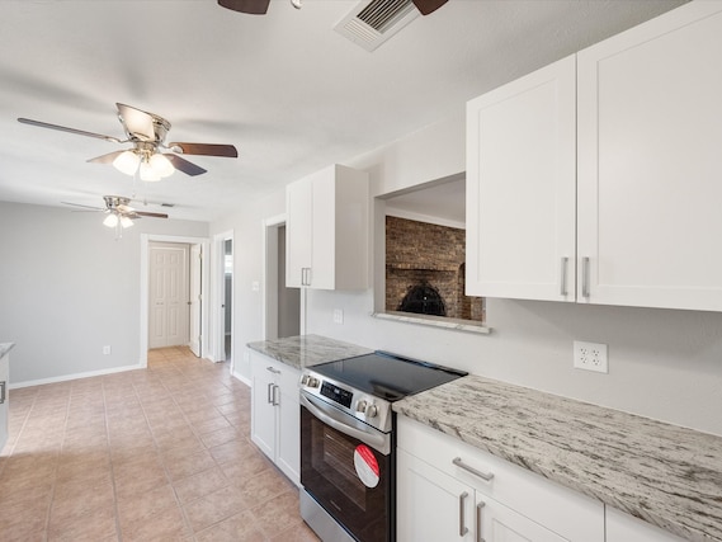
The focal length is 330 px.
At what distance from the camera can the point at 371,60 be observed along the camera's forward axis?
1482mm

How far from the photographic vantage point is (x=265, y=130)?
222 cm

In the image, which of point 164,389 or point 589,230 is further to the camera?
point 164,389

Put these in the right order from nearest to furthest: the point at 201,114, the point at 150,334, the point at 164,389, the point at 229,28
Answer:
the point at 229,28
the point at 201,114
the point at 164,389
the point at 150,334

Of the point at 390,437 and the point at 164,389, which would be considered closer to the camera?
the point at 390,437

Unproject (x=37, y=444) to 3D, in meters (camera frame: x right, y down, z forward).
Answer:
(-2.81, 1.52, 3.01)

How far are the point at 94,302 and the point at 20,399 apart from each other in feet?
4.56

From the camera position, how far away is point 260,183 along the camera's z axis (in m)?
3.53

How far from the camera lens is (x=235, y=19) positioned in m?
1.26

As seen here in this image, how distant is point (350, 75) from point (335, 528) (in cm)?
231

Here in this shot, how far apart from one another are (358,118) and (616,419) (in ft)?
6.59

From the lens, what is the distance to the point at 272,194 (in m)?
3.97

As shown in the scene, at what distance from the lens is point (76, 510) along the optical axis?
2.17 metres

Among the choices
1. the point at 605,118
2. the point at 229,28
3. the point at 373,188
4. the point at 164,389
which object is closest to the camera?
the point at 605,118

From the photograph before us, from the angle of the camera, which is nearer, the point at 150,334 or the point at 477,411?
the point at 477,411

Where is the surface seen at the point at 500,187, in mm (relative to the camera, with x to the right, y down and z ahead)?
(605, -361, 1391)

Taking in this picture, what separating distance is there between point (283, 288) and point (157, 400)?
6.29ft

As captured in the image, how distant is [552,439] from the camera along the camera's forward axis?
113 centimetres

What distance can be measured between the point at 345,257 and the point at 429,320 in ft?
2.40

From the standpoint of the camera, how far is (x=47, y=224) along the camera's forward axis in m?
4.64

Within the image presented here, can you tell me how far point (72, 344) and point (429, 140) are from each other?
5548mm

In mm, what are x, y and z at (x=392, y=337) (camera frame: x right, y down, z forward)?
(239, 481, 2396)

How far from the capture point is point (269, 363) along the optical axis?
8.10 ft
